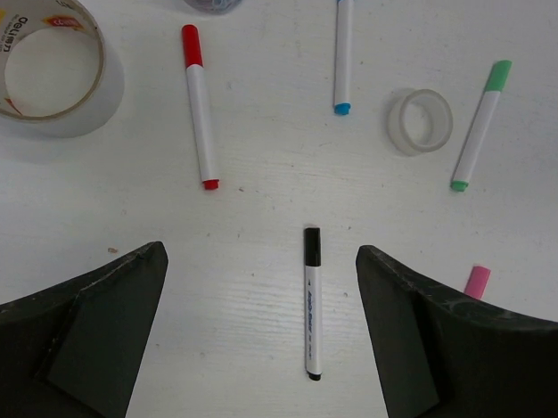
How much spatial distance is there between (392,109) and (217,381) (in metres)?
0.263

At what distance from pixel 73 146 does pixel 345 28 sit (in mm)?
228

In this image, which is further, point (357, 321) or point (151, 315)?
point (357, 321)

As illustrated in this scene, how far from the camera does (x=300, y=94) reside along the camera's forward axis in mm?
283

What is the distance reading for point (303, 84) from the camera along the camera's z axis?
28.3 cm

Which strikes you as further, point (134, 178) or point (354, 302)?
point (354, 302)

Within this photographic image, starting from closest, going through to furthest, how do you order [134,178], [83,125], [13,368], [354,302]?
[13,368] → [83,125] → [134,178] → [354,302]

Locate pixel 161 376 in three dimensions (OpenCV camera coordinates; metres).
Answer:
(-0.090, 0.128, 0.263)

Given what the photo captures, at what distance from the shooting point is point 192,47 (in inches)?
10.17

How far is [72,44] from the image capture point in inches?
9.85

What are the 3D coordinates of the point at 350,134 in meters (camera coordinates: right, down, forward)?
(0.059, -0.062, 0.291)

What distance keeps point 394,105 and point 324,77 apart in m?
0.064

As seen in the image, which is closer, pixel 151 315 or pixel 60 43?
pixel 151 315

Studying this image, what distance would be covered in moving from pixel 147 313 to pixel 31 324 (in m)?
0.064

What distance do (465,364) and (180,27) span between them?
0.283 metres

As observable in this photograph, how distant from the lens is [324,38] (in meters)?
0.286

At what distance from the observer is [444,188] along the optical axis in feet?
1.010

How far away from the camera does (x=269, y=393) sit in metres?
0.279

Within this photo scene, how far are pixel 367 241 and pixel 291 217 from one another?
68 mm

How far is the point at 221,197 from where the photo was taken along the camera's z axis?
27.1cm

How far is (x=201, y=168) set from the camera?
26.3 centimetres

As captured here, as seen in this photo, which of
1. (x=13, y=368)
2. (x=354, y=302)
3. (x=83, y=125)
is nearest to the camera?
(x=13, y=368)

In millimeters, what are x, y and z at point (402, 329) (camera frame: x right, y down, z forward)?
(35, 34, 98)
